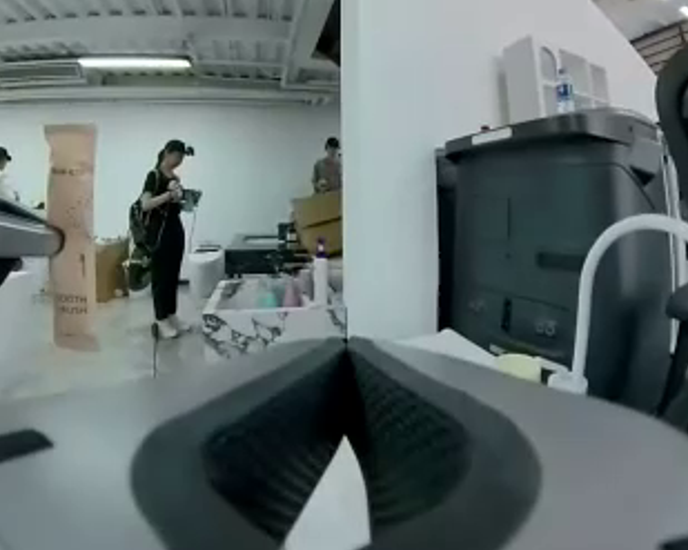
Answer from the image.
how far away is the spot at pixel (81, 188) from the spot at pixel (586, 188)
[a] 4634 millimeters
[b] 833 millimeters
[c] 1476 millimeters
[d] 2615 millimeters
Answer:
b
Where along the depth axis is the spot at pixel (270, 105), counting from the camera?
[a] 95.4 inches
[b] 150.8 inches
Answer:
b
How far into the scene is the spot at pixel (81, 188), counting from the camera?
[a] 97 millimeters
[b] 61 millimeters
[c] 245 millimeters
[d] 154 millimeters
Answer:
c
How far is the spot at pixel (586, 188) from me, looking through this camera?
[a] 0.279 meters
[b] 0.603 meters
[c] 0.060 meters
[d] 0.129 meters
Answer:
b
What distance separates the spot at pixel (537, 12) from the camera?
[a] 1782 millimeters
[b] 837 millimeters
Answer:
a
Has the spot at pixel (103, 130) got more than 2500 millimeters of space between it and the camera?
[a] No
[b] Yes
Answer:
b
